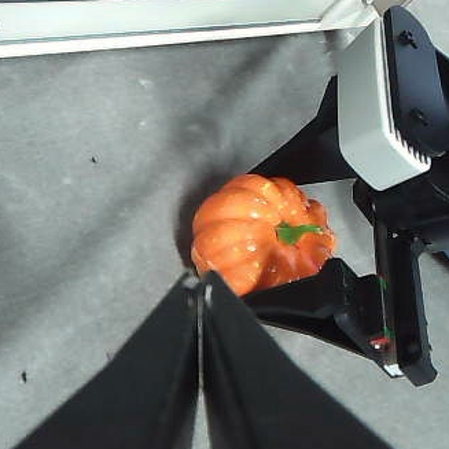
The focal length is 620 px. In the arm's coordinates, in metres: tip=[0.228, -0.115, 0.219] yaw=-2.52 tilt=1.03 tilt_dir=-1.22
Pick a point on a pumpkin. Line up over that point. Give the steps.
Pumpkin: at (262, 235)
Spot straight below the gripper: (24, 433)
Offset right in the picture ~ 0.098 m
Offset up in the picture ~ 0.092 m
Picture right, in the arm's axes = (cos(yaw), sin(yaw)) = (cos(-2.52), sin(-2.52)) = (-0.813, -0.582)
Picture up, in the arm's axes = (-sin(yaw), cos(yaw)) = (0.582, -0.813)
Move = offset right * picture right + offset up * picture up = 0.098 * (-0.813, -0.582) + 0.092 * (0.582, -0.813) = (-0.026, -0.132) m
New position = tip + move = (0.228, -0.115) + (-0.026, -0.132) = (0.202, -0.247) m
Length of the move = sqrt((-0.026)**2 + (-0.132)**2) = 0.135 m
Lined up to begin with (within 0.02 m)? 0.135 >= 0.02, so no
